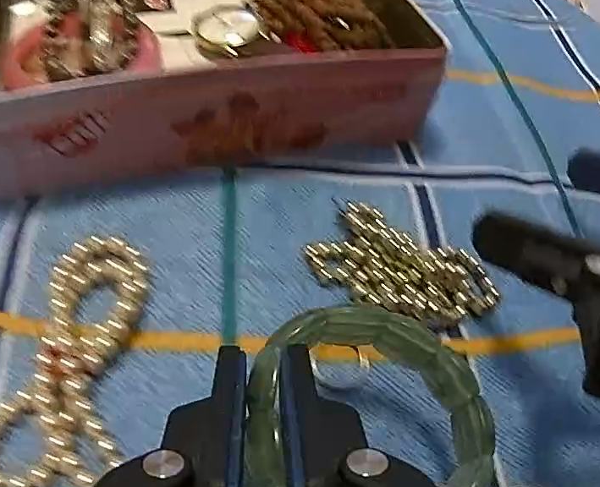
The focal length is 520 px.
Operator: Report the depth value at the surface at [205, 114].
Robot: Its depth is about 18 cm.
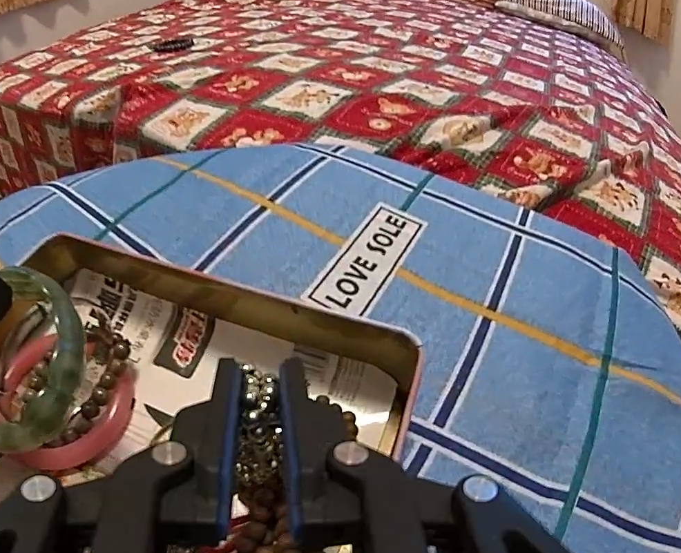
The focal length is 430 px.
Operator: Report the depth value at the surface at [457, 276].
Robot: Its depth is about 24 cm.
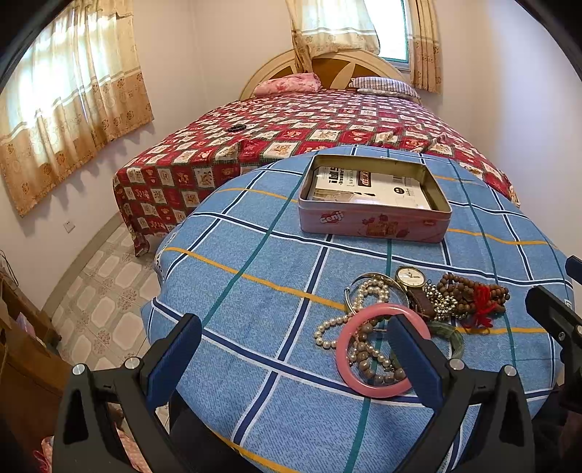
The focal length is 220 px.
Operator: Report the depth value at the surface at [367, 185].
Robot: Its depth is about 35 cm.
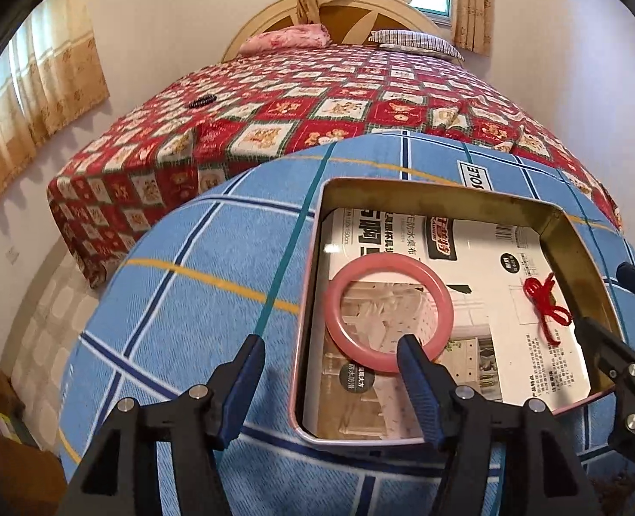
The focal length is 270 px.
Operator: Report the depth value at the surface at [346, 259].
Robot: Its depth is about 17 cm.
